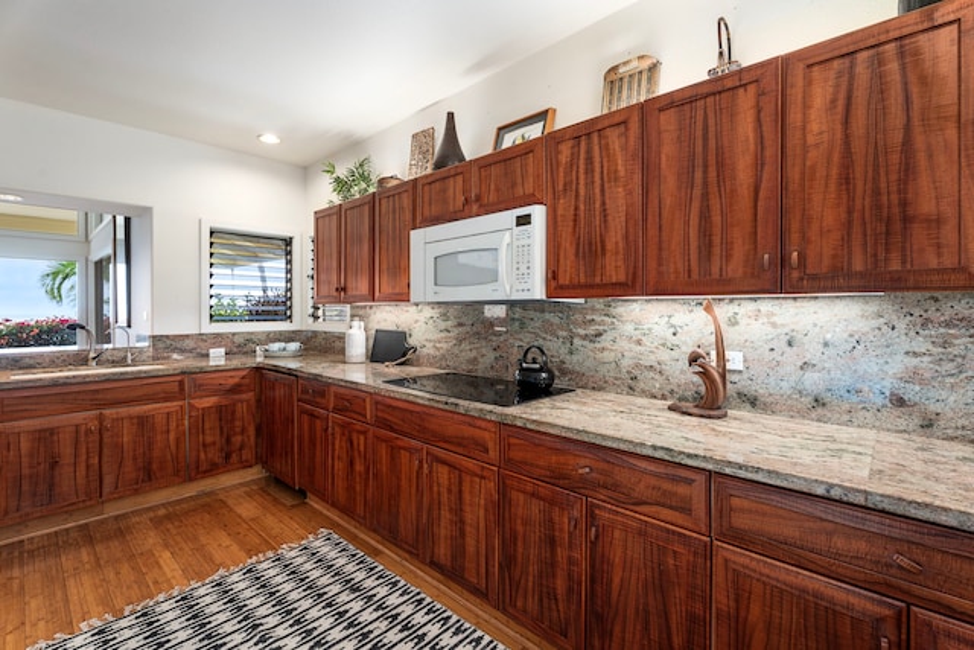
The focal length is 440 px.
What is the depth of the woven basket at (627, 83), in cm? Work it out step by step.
Opposite edges: (602, 91), (660, 72)
Real size ≈ 28.1 cm
Size in the image = √((660 - 602)² + (91 - 72)²) = 61 px
Depth = focal length × real size / size in the image = 440 × 28.1 / 61 = 202.7 cm
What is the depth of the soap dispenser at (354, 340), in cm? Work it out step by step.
Opposite edges: (356, 316), (355, 363)
Real size ≈ 35.2 cm
Size in the image = √((356 - 355)² + (363 - 316)²) = 47 px
Depth = focal length × real size / size in the image = 440 × 35.2 / 47 = 329.5 cm
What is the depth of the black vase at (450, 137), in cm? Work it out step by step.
Opposite edges: (447, 111), (460, 163)
Real size ≈ 31.8 cm
Size in the image = √((460 - 447)² + (163 - 111)²) = 54 px
Depth = focal length × real size / size in the image = 440 × 31.8 / 54 = 259.1 cm
